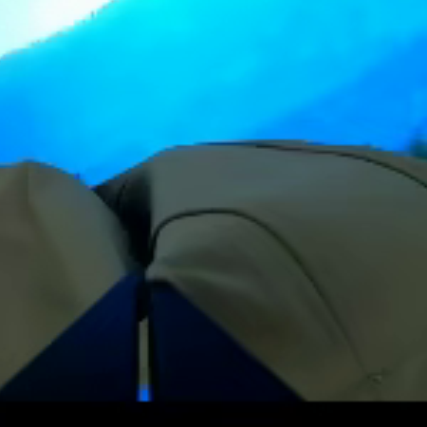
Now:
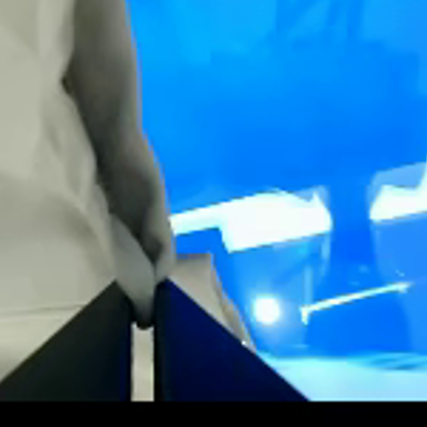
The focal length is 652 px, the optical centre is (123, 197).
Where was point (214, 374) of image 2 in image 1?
on the gripper
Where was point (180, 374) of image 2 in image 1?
on the gripper
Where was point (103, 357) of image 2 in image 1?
on the gripper
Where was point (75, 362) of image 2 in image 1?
on the gripper
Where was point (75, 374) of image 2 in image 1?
on the gripper
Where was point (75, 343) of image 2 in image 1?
on the gripper
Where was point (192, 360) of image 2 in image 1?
on the gripper
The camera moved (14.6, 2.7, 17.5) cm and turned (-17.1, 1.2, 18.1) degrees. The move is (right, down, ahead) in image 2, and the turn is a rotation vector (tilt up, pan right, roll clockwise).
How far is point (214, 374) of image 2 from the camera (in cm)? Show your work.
Match in image 1: it moves with the camera, so can't triangulate
Depth by eye: about 11.1 cm
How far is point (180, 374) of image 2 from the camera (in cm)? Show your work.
Match in image 1: it moves with the camera, so can't triangulate
Depth by eye: about 11.3 cm
